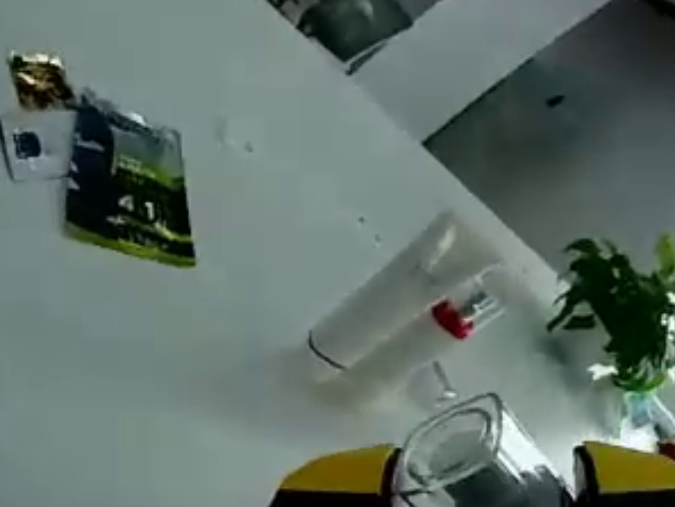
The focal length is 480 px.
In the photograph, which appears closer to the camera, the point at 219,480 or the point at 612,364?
the point at 219,480

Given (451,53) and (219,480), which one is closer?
(219,480)

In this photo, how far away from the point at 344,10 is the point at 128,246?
6.745 feet

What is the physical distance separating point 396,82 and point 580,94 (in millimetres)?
1458

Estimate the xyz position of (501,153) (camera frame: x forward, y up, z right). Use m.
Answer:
(3.441, 0.766, 1.224)

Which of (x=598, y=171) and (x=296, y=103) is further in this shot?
(x=598, y=171)

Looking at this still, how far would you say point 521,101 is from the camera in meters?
3.48

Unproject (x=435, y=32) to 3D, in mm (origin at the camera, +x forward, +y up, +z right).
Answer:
(2664, 1337, 531)

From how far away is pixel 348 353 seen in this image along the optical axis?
374mm

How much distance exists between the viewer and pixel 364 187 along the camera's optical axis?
757mm

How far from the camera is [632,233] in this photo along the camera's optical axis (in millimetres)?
2403

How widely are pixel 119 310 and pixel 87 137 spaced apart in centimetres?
15.2

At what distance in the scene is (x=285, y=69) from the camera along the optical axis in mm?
803

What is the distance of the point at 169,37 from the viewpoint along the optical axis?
55.3cm

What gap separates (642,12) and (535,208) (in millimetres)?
2053

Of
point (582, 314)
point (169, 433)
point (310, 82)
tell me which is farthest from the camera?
point (582, 314)

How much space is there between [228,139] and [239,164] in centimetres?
3.9

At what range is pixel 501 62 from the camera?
2797 millimetres

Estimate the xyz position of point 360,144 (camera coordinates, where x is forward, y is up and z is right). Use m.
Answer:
(0.867, 0.198, 0.037)

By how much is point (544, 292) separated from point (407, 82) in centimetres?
200.8

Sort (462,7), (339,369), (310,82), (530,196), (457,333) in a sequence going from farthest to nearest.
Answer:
(530,196)
(462,7)
(310,82)
(339,369)
(457,333)

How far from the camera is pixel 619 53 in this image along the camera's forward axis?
9.909 feet

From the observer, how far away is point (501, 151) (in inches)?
135.81
